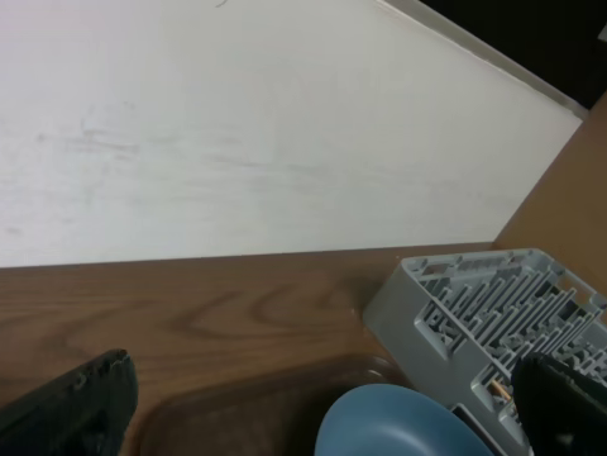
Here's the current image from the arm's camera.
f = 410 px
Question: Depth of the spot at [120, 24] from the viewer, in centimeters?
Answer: 36

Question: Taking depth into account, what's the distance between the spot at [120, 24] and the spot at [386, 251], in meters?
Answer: 0.57

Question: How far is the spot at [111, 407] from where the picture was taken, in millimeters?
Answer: 88

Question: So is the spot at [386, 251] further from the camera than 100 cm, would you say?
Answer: No

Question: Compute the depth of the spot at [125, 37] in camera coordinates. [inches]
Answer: 14

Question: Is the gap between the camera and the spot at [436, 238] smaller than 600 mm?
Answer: No

